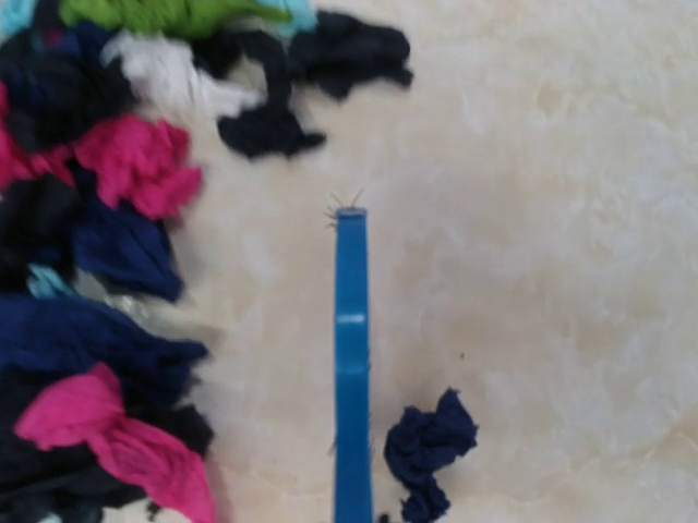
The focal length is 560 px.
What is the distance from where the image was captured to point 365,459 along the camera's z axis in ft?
0.402

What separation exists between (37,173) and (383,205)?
15.7 cm

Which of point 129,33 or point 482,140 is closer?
point 129,33

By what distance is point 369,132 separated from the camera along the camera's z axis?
0.276m

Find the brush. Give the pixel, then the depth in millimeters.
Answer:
[350,359], 124 millimeters

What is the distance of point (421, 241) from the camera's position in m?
0.266

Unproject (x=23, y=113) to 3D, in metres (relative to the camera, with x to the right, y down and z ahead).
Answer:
(-0.136, -0.063, 0.213)

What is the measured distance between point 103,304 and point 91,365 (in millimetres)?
25

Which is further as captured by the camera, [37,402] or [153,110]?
[153,110]

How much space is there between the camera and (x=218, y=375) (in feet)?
0.761

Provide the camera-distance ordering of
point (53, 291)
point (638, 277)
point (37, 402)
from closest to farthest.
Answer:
point (37, 402), point (53, 291), point (638, 277)

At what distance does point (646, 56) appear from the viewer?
1.093 feet

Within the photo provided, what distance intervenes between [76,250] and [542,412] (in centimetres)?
22.3

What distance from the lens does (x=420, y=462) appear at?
8.68 inches

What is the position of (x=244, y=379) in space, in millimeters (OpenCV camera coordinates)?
(-42, 50, 233)

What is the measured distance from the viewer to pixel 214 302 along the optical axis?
0.240 m

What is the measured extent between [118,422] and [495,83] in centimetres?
25.6

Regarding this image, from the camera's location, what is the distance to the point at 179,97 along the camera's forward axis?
26.2 cm
